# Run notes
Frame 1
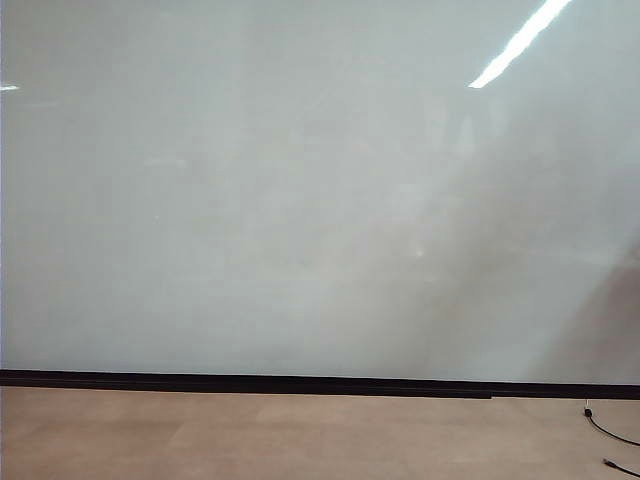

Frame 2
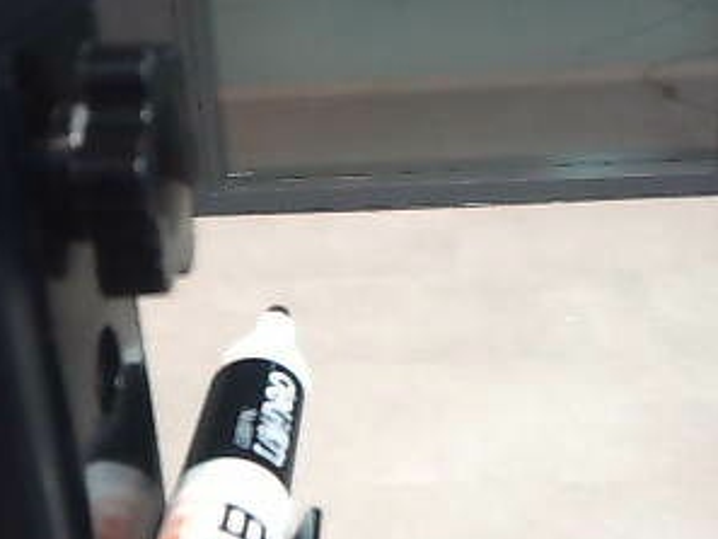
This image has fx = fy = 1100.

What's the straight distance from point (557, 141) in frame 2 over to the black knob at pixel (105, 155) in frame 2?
2.28 m
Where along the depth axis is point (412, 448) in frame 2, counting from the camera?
1.59 m
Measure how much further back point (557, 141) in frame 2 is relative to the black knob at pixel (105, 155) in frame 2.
2.23 m
